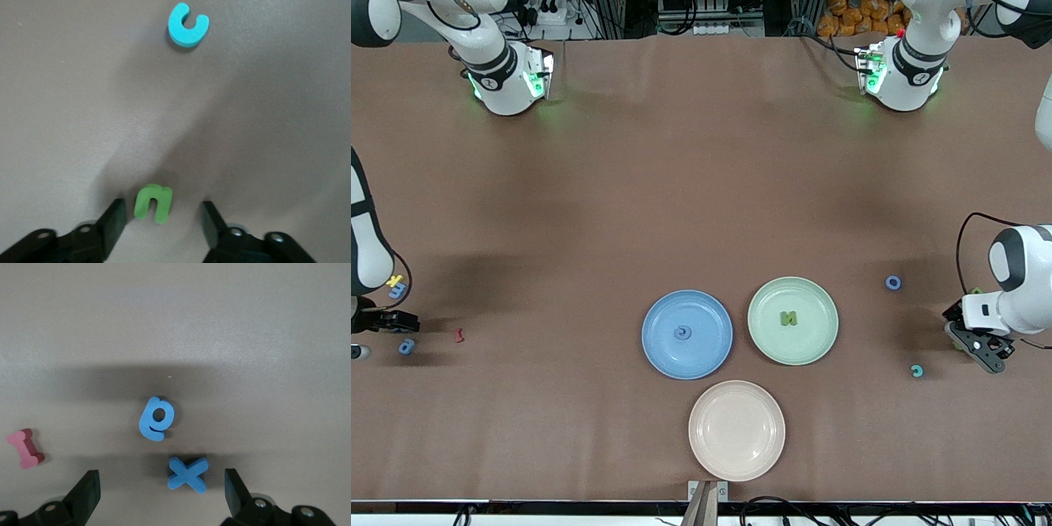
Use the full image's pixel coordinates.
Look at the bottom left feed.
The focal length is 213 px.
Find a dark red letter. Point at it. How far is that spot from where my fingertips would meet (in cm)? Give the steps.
Where the fingertips would meet: at (163, 472), depth ≈ 16.4 cm
Dark red letter: at (25, 448), depth ≈ 17.4 cm
Ahead = object depth - fingertip depth = 17.4 - 16.4 = 1.0 cm
Right of the fingertips ≈ -11.4 cm
Down from the fingertips ≈ -1.5 cm
Total distance = √(ahead² + right² + down²) = √(1.0² + (-11.4)² + (-1.5)²) = 11.5 cm
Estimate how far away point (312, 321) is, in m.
0.16
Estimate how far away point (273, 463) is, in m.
0.17
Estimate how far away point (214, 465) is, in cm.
17.6
